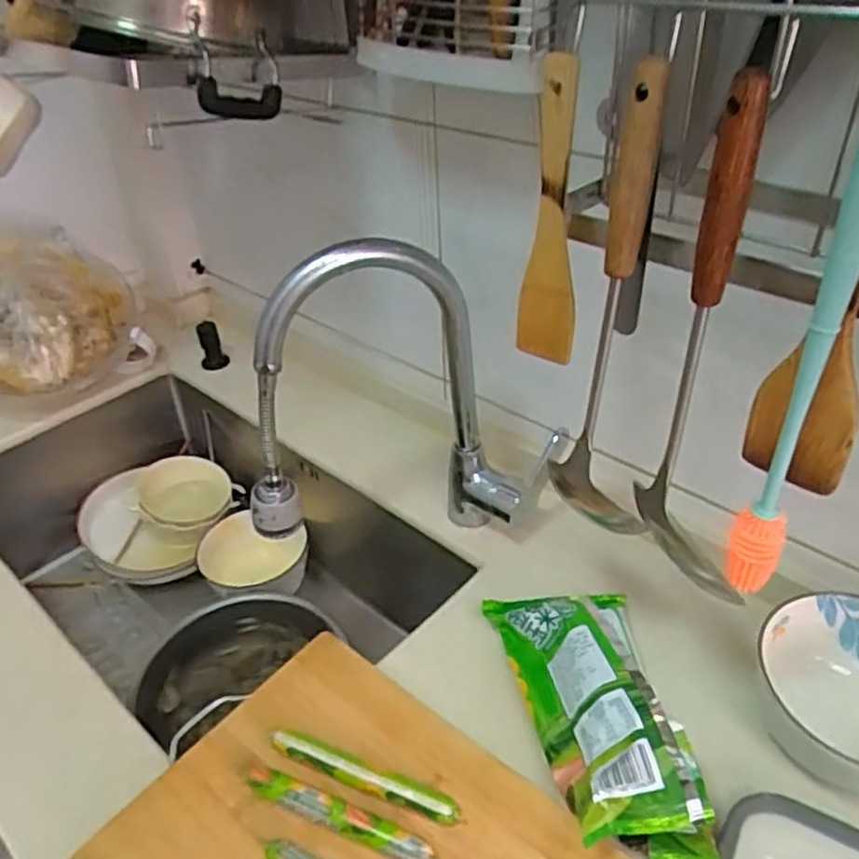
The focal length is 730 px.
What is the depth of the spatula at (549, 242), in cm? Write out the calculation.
Opposite edges: (569, 53), (541, 359)
Physical span ≈ 20.8 cm
Apparent span = √((569 − 541)² + (359 − 53)²) = 307 px
Depth = focal length × physical span ÷ apparent span = 730 × 20.8 ÷ 307 = 49.5 cm
